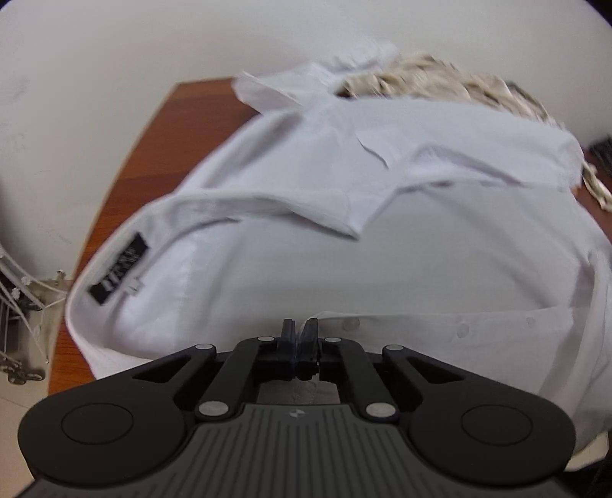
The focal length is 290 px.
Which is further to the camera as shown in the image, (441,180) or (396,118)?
(396,118)

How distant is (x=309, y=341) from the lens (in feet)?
0.38

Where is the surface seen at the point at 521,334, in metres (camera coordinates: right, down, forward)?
(0.177, 0.062, 0.172)

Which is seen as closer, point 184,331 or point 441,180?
point 184,331

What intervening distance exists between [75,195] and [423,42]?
3.309 ft

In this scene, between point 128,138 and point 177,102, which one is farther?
point 128,138

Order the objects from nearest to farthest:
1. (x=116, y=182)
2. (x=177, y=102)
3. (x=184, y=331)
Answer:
(x=184, y=331), (x=116, y=182), (x=177, y=102)

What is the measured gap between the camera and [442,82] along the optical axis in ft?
1.40

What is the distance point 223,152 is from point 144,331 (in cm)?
17.1

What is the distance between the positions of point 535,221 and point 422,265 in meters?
0.21

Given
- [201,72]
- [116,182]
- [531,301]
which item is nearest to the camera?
[531,301]

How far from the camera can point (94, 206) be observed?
0.70 metres

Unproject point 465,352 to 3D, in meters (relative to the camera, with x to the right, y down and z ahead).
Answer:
(0.115, 0.066, 0.167)

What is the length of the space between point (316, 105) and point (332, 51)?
29.1 centimetres

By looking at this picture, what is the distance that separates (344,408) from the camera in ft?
0.20

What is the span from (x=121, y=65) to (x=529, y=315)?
0.77m

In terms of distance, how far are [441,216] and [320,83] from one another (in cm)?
34.2

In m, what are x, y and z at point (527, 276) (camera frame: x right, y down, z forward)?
(0.226, 0.019, 0.219)

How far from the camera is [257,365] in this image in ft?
0.30

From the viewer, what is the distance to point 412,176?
11.15 inches

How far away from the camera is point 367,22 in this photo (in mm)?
425

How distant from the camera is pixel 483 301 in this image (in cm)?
20.3

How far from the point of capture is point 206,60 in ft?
1.52
